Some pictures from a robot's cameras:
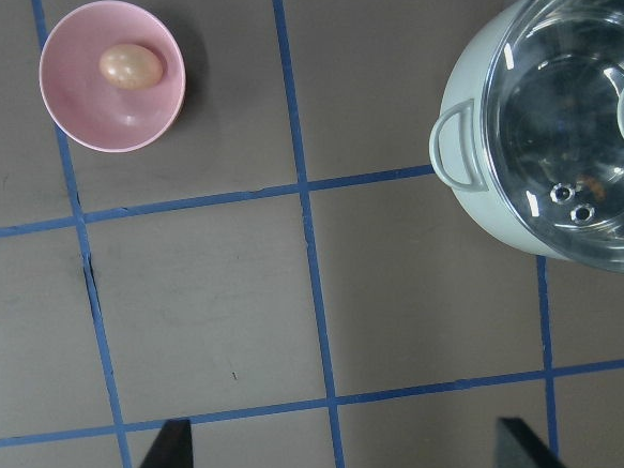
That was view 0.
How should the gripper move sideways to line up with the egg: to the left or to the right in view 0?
left
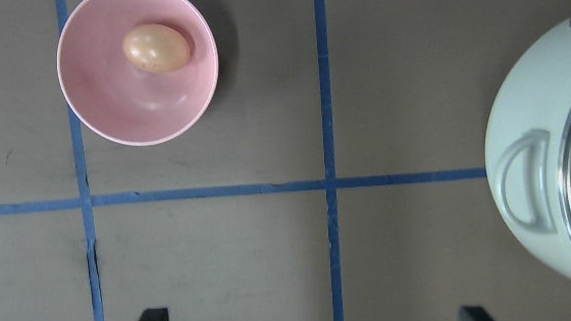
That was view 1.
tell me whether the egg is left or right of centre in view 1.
left
